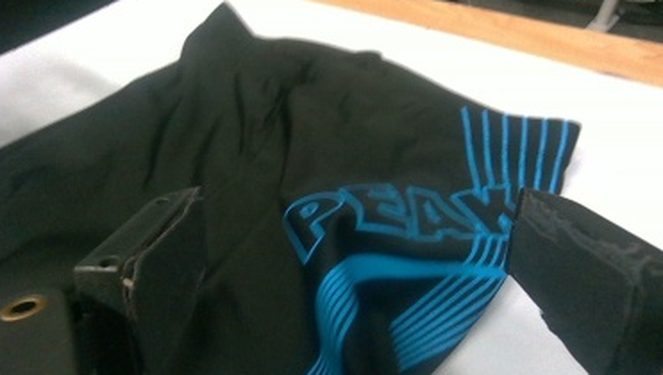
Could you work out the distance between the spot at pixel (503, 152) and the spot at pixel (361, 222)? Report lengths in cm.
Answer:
11.2 cm
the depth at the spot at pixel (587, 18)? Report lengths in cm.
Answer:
150.6 cm
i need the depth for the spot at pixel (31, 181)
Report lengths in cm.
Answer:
27.1 cm
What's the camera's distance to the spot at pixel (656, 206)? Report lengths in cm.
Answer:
21.3 cm
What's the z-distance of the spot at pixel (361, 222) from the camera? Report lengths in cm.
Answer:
18.6 cm
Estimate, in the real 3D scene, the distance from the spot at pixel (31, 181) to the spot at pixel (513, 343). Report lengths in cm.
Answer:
32.2 cm
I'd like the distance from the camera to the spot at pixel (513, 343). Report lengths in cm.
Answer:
17.4 cm
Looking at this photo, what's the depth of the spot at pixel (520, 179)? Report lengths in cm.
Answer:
22.6 cm
